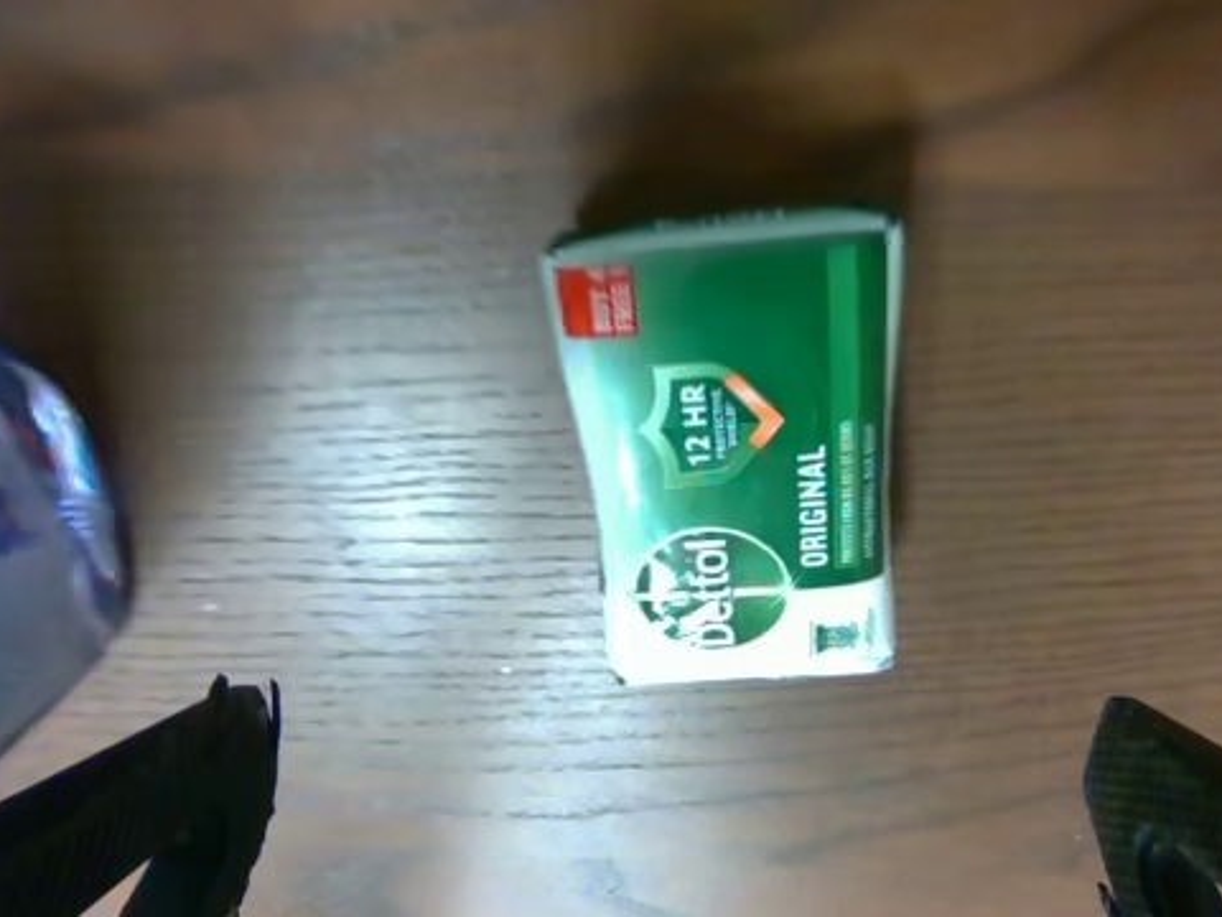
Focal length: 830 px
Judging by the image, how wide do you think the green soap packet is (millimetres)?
Roughly 51mm.

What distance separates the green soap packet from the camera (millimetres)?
Roughly 126mm.

